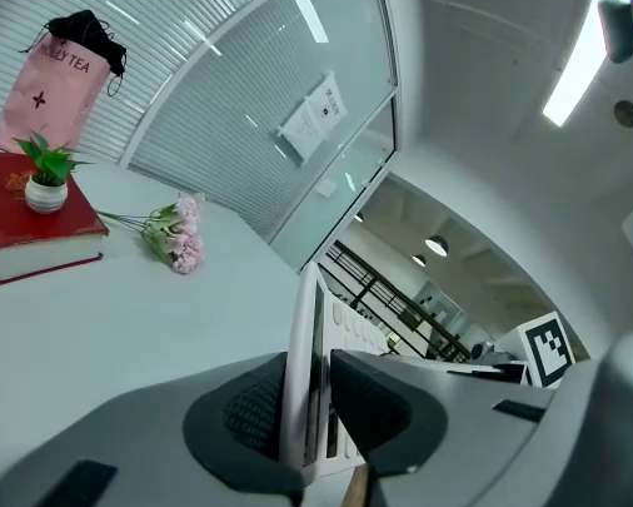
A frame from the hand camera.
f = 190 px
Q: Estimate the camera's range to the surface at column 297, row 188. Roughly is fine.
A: Around 52 inches.
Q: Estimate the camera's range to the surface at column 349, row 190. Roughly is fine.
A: Around 82 inches.
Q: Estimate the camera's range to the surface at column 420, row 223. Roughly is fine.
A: Around 149 inches.
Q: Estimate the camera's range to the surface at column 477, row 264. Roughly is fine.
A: Around 138 inches.
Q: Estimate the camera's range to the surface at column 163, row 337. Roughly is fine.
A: Around 7 inches.
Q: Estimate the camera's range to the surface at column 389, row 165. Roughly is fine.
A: Around 88 inches.
